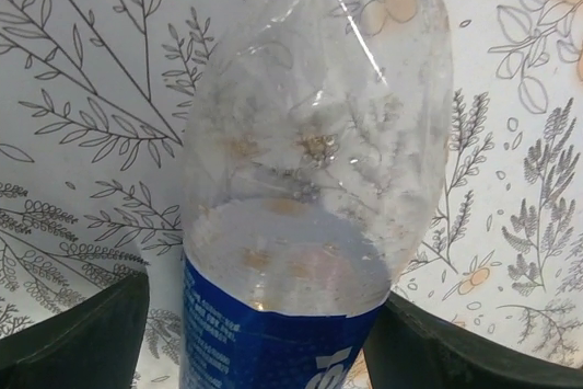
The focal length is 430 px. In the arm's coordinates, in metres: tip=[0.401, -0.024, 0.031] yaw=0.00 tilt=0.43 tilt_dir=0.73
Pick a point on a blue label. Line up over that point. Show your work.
Blue label: pixel (261, 373)
Where the gripper would land: (251, 287)
Gap right in the image ~ -0.012 m, ignoring height (the point only appears right of the landing spot because of the viewpoint)
Gap up in the image ~ 0.012 m, ignoring height (the point only appears below the landing spot because of the viewpoint)
Image right, in the arm's axes = (cos(yaw), sin(yaw)) = (cos(0.00), sin(0.00)) = (1.000, 0.000)
Image up, in the arm's axes = (-sin(yaw), cos(yaw)) = (0.000, 1.000)
Move = gap right * image right + gap up * image up = -0.012 * (1.000, 0.000) + 0.012 * (0.000, 1.000) = (-0.012, 0.012) m
Goal = tip + move = (0.401, -0.024) + (-0.012, 0.012) = (0.389, -0.012) m
Length of the move = sqrt((-0.012)**2 + 0.012**2) = 0.017 m
Lined up to begin with (within 0.02 m)? 0.017 < 0.02, so yes
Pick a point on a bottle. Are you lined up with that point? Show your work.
Bottle: pixel (321, 121)
Where the gripper would land: (251, 287)
Gap right in the image ~ 0.024 m
Gap up in the image ~ 0.055 m
Image right, in the arm's axes = (cos(yaw), sin(yaw)) = (cos(0.00), sin(0.00)) = (1.000, 0.000)
Image up, in the arm's axes = (-sin(yaw), cos(yaw)) = (0.000, 1.000)
Move = gap right * image right + gap up * image up = 0.024 * (1.000, 0.000) + 0.055 * (0.000, 1.000) = (0.024, 0.055) m
Goal = tip + move = (0.401, -0.024) + (0.024, 0.055) = (0.425, 0.031) m
Length of the move = sqrt(0.024**2 + 0.055**2) = 0.060 m
Lined up (within 0.02 m)? 0.060 >= 0.02, so no
